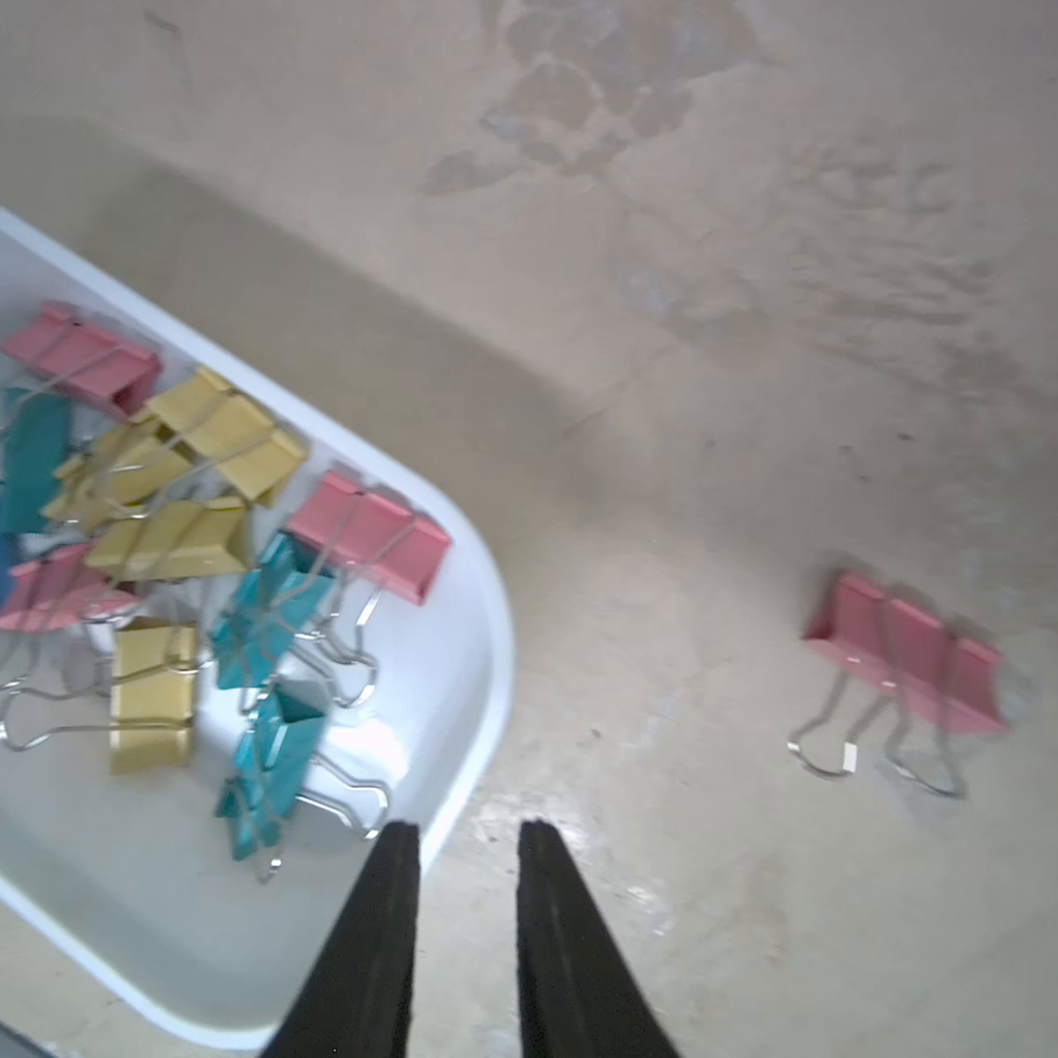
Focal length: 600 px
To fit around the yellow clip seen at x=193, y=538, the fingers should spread 0.026 m.
